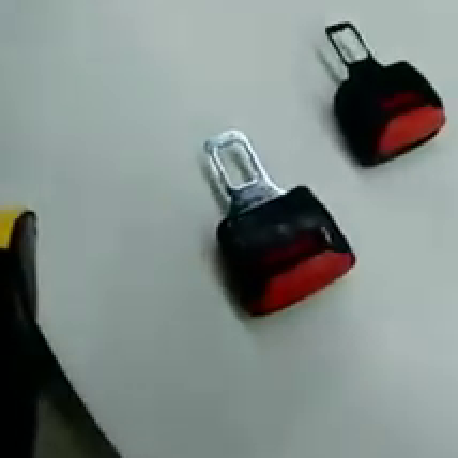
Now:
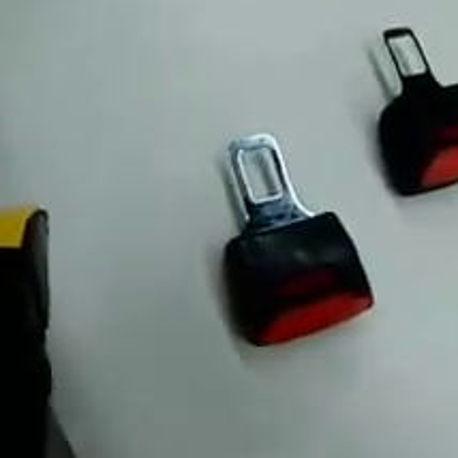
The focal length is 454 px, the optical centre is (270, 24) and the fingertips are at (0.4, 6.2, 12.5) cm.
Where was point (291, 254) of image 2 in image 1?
[273, 229]
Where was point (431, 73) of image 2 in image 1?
[372, 57]
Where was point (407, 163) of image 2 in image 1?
[364, 137]
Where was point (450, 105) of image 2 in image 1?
[394, 82]
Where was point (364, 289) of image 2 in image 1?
[345, 250]
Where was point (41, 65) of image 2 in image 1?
[28, 102]
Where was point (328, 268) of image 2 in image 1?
[308, 236]
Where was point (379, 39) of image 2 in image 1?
[322, 35]
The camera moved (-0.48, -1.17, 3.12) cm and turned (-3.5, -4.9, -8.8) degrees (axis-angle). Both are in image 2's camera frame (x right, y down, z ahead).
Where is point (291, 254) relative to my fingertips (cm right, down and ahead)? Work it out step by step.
In image 1: (273, 229)
Lens distortion: too large to triangulate
Estimated depth ≈ 15.6 cm
Right of the camera ≈ 0.8 cm
Down from the camera ≈ 8.7 cm
From the fingertips = (right, down, depth) - fingertips = (0.8, 8.7, 15.6) - (0.4, 6.2, 12.5) = (0.4, 2.5, 3.1) cm
Between the fingers? no
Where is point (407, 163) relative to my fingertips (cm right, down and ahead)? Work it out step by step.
In image 1: (364, 137)
Lens distortion: too large to triangulate
Estimated depth ≈ 19.4 cm
Right of the camera ≈ 6.3 cm
Down from the camera ≈ 6.4 cm
From the fingertips = (right, down, depth) - fingertips = (6.3, 6.4, 19.4) - (0.4, 6.2, 12.5) = (5.9, 0.2, 6.9) cm
Between the fingers? no
